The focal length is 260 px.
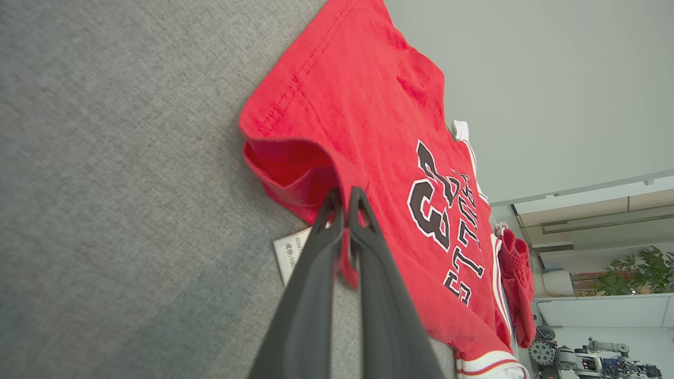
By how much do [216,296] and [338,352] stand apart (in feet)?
0.269

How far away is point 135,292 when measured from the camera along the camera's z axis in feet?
0.293

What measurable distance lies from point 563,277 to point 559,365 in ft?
7.435

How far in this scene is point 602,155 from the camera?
0.680 meters

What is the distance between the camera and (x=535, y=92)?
2.051ft

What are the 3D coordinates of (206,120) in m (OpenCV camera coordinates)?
(-0.055, -0.026, 0.108)

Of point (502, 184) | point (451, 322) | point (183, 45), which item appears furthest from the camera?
point (502, 184)

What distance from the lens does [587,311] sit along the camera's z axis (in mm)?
2826

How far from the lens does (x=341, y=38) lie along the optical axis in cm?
18.2

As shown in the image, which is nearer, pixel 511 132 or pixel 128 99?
pixel 128 99

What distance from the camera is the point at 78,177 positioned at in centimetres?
8.0

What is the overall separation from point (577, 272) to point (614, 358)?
243.1 cm

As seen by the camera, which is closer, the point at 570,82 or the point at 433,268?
the point at 433,268

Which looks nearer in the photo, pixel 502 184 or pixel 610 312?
pixel 502 184

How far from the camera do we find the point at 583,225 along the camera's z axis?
3.605m

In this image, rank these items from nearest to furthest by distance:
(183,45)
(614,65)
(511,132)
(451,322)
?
(183,45) → (451,322) → (614,65) → (511,132)

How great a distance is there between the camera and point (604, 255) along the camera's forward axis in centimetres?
368.8

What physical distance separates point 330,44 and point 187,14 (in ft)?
0.299

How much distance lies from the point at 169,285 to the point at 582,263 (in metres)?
5.615

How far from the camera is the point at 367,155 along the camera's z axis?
0.598ft

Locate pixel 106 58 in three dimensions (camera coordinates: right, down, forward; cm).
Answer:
(-8.1, -4.4, 8.7)

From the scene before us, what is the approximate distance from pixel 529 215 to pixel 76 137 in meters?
4.886

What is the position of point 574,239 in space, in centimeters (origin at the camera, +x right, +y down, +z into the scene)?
(360.0, 84.7, 375.0)
